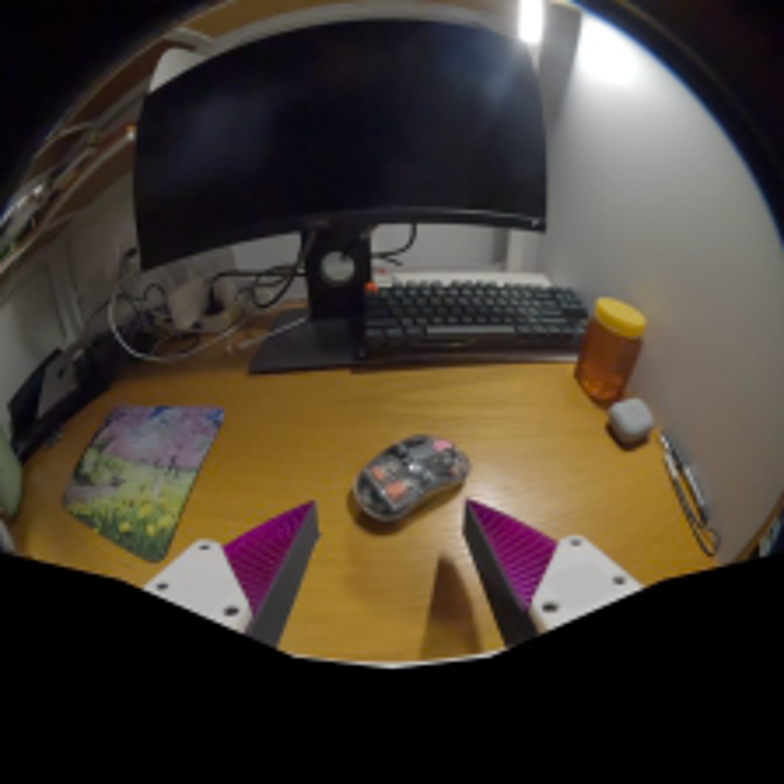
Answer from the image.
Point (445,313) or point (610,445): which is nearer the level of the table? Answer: point (610,445)
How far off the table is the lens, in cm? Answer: 22.7
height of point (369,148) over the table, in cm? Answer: 27.3
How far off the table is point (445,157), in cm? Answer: 26.1
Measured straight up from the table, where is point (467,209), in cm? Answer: 19.6
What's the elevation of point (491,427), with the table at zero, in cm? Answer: 0.0
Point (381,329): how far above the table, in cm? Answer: 5.2
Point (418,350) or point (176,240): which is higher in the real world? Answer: point (176,240)
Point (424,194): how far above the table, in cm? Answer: 21.3
